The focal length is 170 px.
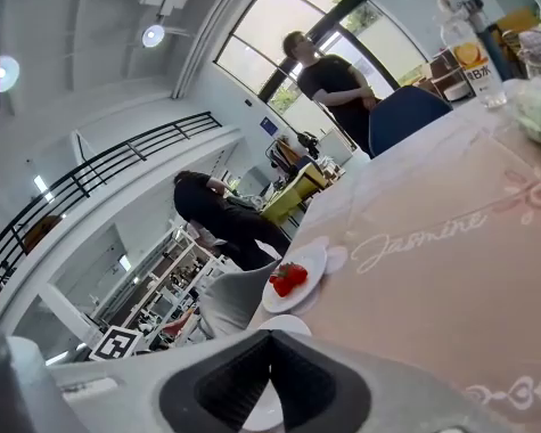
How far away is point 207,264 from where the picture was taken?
2.68 m

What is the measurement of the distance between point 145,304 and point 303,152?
14.320ft

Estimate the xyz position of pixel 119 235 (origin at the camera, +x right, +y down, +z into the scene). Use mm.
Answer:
(-2872, 267, 2637)

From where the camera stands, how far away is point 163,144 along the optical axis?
3264 mm

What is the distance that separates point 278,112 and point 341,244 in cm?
454.9

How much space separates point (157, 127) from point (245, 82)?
234.5 cm

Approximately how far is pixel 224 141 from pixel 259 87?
5.259ft

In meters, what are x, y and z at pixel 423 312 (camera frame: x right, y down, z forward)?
(0.126, 0.074, 0.099)

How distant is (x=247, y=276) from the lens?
0.78m

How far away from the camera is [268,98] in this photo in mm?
3888

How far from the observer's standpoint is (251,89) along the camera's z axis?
12.762 feet

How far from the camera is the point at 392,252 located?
0.572 feet

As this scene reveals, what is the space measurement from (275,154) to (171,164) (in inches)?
89.85

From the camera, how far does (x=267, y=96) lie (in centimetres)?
386.2

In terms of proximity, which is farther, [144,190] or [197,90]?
[197,90]

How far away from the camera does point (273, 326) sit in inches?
8.63

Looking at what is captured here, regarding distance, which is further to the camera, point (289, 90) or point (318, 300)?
point (289, 90)

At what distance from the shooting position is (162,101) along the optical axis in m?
3.78

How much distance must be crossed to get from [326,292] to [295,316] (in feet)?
0.18

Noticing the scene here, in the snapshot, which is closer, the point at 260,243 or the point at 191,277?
the point at 260,243

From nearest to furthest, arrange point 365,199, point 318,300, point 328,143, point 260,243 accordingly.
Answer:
point 318,300
point 365,199
point 260,243
point 328,143

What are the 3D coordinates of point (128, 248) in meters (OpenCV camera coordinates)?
(-3.248, 0.643, 3.217)

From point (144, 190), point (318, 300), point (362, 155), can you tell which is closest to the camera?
point (318, 300)
